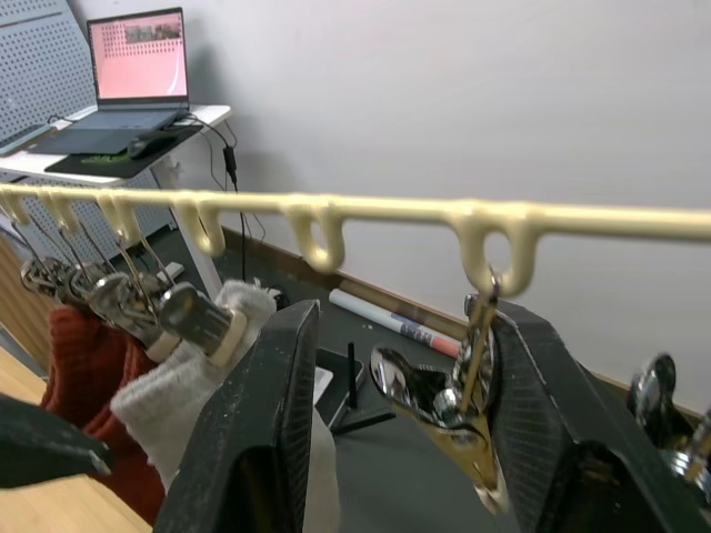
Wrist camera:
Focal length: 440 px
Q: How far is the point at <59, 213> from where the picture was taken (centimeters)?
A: 12.7 cm
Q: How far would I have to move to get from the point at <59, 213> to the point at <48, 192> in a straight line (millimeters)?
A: 9 mm
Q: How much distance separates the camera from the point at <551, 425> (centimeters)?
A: 6.3 cm
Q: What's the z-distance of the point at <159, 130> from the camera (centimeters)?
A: 101.5 cm
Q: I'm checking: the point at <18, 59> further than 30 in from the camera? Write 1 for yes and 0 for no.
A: 1
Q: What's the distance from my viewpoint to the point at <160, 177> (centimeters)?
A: 99.7 cm
